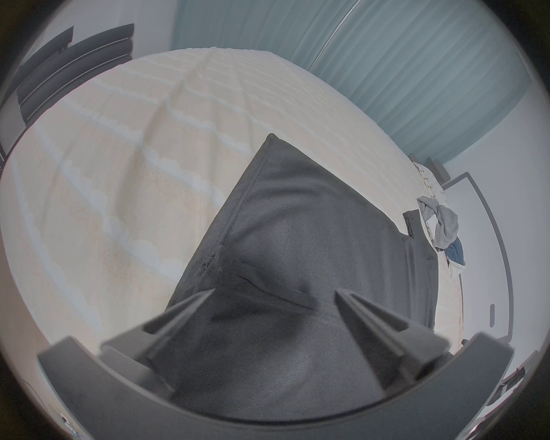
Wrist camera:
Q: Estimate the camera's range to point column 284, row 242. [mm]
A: 138 millimetres
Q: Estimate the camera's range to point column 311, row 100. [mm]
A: 373 millimetres
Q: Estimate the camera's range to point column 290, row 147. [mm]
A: 193 millimetres
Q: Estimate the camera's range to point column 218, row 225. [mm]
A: 120 millimetres
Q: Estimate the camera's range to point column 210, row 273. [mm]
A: 102 millimetres
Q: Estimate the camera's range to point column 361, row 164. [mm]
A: 305 millimetres
